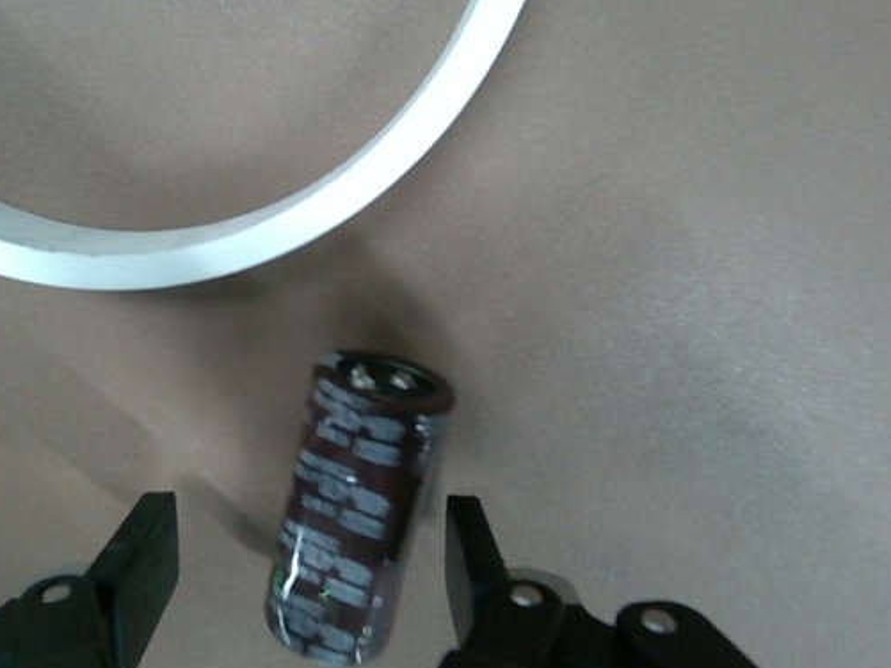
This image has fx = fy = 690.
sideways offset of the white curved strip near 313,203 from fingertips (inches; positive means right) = 0.1
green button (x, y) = Green button not found.
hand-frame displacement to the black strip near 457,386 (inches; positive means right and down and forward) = Black strip not found.
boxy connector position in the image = No boxy connector visible.
